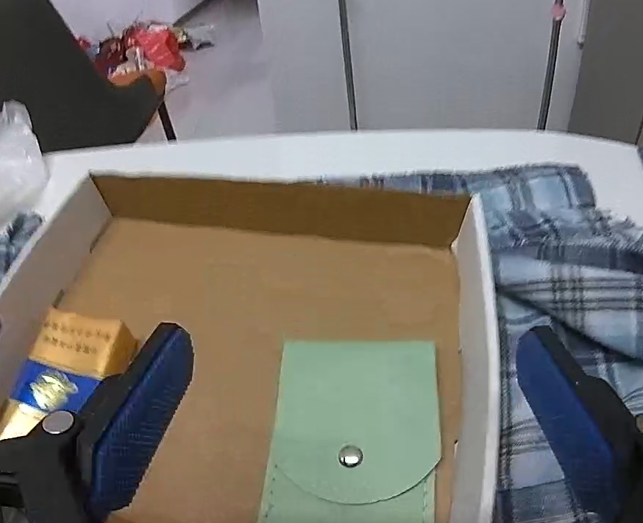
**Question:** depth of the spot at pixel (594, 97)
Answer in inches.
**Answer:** Approx. 39.6 inches

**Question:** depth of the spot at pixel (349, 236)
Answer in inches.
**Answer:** Approx. 10.0 inches

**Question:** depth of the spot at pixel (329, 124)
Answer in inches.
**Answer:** Approx. 55.3 inches

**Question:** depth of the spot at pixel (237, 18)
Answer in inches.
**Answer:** Approx. 116.8 inches

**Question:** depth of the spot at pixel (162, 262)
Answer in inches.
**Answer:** Approx. 10.3 inches

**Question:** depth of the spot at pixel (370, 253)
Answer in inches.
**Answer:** Approx. 9.9 inches

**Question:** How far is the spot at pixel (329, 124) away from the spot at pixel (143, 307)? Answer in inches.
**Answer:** Approx. 49.6 inches

